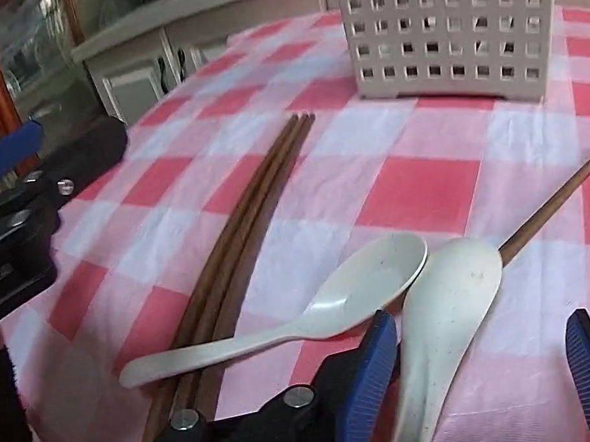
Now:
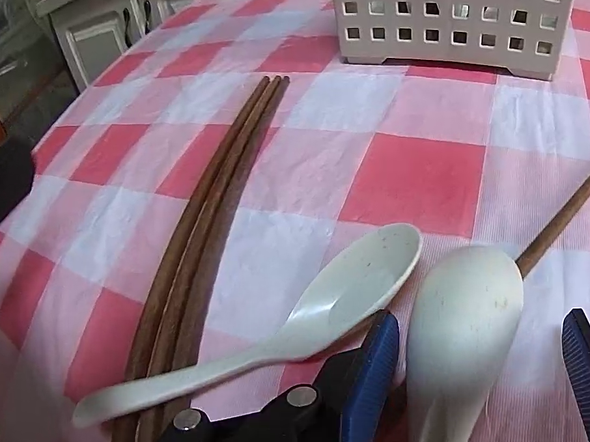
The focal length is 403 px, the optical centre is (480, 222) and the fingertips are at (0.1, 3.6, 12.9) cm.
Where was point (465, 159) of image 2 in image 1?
[461, 172]
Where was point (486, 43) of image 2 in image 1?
[481, 73]
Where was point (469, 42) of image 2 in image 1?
[467, 74]
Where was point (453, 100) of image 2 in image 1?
[454, 125]
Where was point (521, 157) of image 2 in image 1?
[510, 167]
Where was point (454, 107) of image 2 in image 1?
[454, 131]
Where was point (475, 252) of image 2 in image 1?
[463, 244]
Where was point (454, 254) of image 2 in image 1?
[445, 246]
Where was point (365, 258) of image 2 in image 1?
[377, 258]
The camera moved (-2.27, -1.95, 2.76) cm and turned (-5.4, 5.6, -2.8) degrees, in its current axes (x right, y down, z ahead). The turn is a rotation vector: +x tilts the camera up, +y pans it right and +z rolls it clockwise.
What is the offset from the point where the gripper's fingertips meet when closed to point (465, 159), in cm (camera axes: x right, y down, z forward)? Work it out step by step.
Match in image 1: (461, 172)
Lens distortion: small
Without the rotation = (461, 172) rotated by (5.4, -5.6, 2.8) degrees = (424, 130)
Disparity in x = 424 − 465 = -41 px
Pixels from centre = 424 − 480 = -56 px
Depth = (focal length × move right − pixels from centre × move ahead) / disparity = (403 × (-2.27) − (-56) × 2.76) / (-41) = (-914.81 − (-154.56)) / (-41) = -760.25 / (-41) = 18.5 cm
Right of the camera = (x − centre x) × depth / focal length = (465 − 480) × 18.5 / 403 = -0.7 cm
Down from the camera = (y − centre y) × depth / focal length = (159 − 222) × 18.5 / 403 = -2.9 cm
Offset = (right, down, depth) − fingertips = (-0.7, -2.9, 18.5) − (0.1, 3.6, 12.9) = (-0.8, -6.5, 5.6) cm
If I closed now, would that point be between the fingertips? no
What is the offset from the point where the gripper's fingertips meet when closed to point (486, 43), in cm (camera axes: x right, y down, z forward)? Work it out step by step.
Match in image 1: (481, 73)
Lens distortion: noticeable, but triangulation still works here
Without the rotation = (481, 73) rotated by (5.4, -5.6, 2.8) degrees = (449, 27)
Disparity in x = 449 − 486 = -37 px
Pixels from centre = 449 − 480 = -31 px
Depth = (focal length × move right − pixels from centre × move ahead) / disparity = (403 × (-2.27) − (-31) × 2.76) / (-37) = (-914.81 − (-85.56)) / (-37) = -829.25 / (-37) = 22.4 cm
Right of the camera ≈ 0.3 cm
Down from the camera ≈ -10.7 cm
Offset = (right, down, depth) − fingertips = (0.3, -10.7, 22.4) − (0.1, 3.6, 12.9) = (0.2, -14.3, 9.5) cm
If I closed now, would that point be between the fingertips? no
